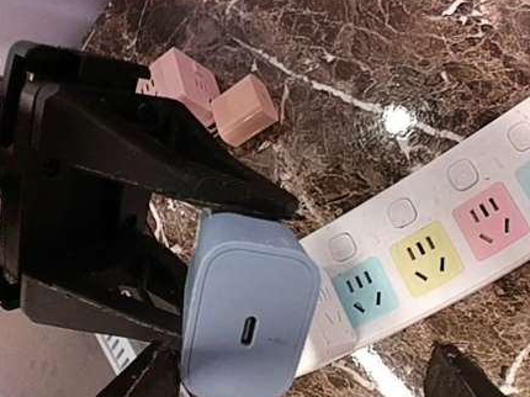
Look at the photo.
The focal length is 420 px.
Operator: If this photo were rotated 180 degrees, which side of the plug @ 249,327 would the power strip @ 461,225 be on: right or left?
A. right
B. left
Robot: B
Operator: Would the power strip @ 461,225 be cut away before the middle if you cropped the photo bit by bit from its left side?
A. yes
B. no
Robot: B
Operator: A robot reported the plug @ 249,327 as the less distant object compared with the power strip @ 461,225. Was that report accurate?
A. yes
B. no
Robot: A
